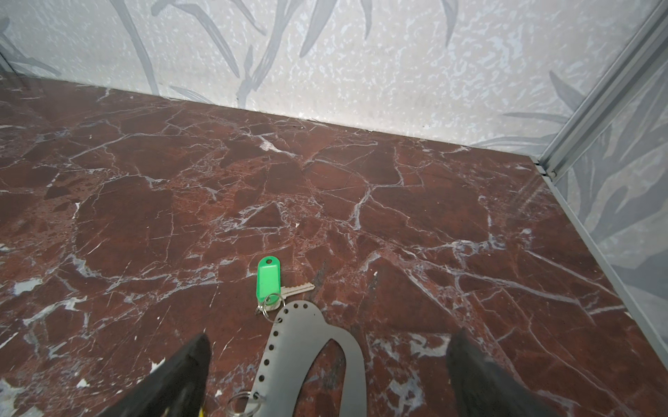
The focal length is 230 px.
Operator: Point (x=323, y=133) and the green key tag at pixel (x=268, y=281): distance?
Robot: 0.276 m.
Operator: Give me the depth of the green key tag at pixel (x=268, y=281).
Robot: 0.225 m.
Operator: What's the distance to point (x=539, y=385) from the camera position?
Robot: 0.185 m.
